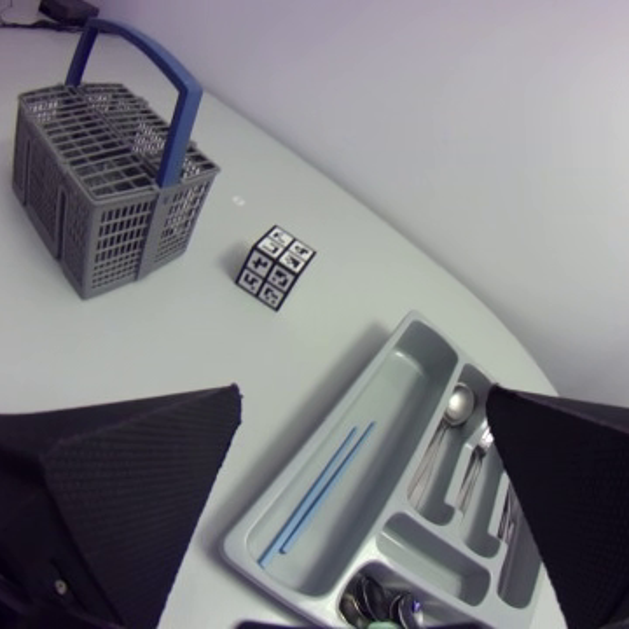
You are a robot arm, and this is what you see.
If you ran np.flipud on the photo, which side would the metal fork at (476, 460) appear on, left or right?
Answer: right
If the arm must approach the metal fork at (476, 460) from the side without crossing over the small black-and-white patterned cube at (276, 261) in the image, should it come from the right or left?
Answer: right
